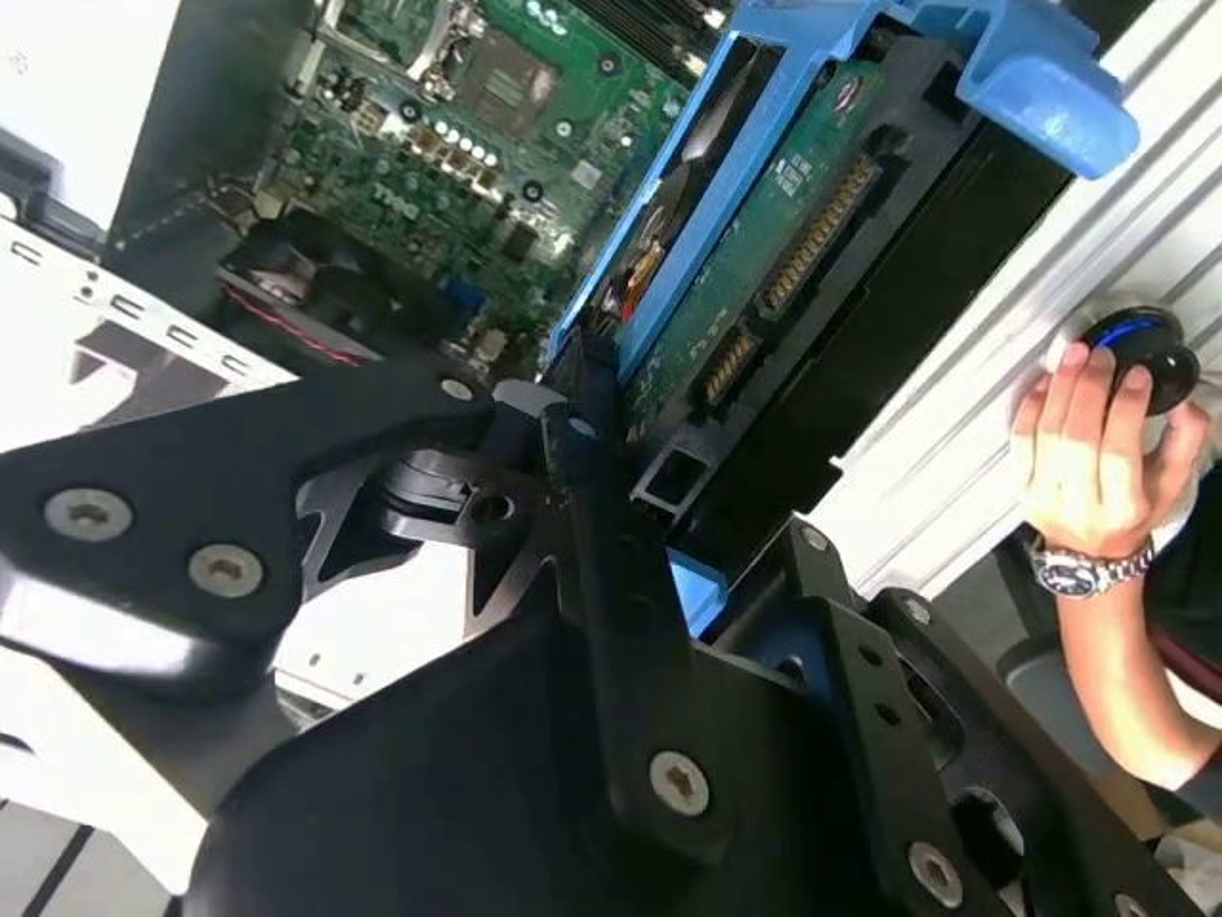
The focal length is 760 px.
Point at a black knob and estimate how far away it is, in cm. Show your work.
Position in the image: (1142, 335)
Endpoints: (1117, 312), (1182, 400)
Span in the image = √((1182 − 1117)² + (400 − 312)²) = 109 px
True span ≈ 6.1 cm
Distance from the camera = focal length × true span ÷ span in the image = 760 × 6.1 ÷ 109 = 42.5 cm
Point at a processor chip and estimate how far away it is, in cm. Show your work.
Position in the image: (506, 85)
Endpoints: (471, 63), (541, 109)
Span in the image = √((541 − 471)² + (109 − 63)²) = 84 px
True span ≈ 4.1 cm
Distance from the camera = focal length × true span ÷ span in the image = 760 × 4.1 ÷ 84 = 37.1 cm
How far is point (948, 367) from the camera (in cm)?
48.4
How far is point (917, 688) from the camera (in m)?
0.110
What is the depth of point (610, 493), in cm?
9.8
